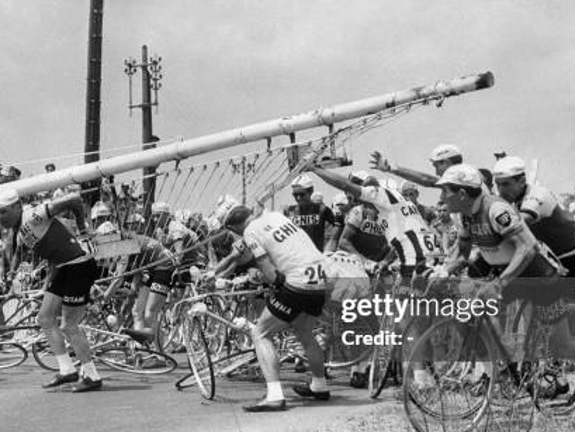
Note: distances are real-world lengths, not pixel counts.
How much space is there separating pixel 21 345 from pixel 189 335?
3483mm

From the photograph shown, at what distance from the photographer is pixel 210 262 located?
1250 centimetres

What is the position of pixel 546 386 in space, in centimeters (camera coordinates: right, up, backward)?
(181, -119, -703)

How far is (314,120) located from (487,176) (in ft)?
9.40

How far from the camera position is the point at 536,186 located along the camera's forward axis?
8.01 m

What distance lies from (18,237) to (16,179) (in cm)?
166

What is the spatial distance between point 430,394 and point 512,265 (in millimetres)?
1129

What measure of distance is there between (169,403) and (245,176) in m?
3.01

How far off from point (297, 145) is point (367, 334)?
2746 mm

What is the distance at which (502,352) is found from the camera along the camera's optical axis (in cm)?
673

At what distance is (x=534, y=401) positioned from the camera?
20.8 ft

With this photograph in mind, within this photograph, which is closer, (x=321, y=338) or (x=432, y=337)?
(x=432, y=337)

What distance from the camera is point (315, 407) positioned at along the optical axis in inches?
332

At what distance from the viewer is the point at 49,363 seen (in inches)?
481

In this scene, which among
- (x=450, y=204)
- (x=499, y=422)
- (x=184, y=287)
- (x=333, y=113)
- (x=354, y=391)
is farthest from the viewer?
(x=184, y=287)

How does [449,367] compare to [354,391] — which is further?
[354,391]

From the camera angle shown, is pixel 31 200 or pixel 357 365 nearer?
pixel 357 365

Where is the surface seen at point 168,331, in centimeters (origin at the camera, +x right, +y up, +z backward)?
(-144, -139, -1193)

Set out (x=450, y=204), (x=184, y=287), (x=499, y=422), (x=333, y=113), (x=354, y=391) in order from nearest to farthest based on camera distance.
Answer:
(x=499, y=422) < (x=450, y=204) < (x=354, y=391) < (x=333, y=113) < (x=184, y=287)

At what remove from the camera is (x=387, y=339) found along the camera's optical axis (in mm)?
8741

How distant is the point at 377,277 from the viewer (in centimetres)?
963

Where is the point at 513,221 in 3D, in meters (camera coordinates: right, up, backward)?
(1.54, -0.04, -6.85)

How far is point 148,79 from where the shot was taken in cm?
3480
